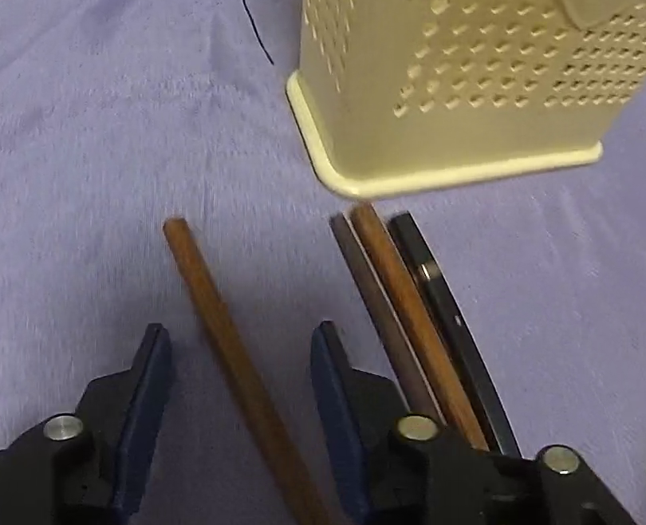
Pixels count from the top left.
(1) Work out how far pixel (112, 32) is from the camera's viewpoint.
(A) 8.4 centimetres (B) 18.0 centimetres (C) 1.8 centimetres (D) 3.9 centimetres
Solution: B
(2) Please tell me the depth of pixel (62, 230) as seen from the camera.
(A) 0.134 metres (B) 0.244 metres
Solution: A
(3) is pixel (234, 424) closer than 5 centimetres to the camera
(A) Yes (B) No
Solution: B
